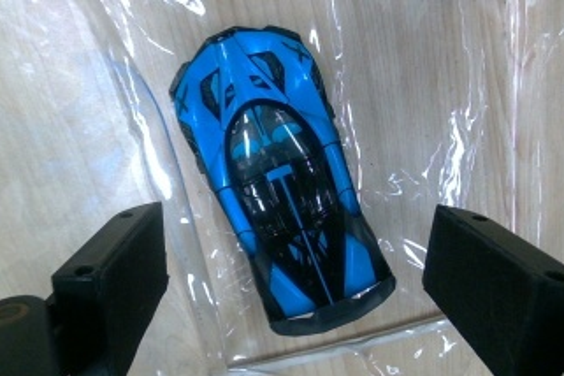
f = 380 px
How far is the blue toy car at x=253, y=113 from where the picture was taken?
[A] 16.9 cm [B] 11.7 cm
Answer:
[A] 16.9 cm
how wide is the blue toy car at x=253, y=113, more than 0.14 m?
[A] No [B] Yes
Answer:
[A] No
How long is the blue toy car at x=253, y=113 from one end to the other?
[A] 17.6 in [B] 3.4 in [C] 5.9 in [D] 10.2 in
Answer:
[C] 5.9 in
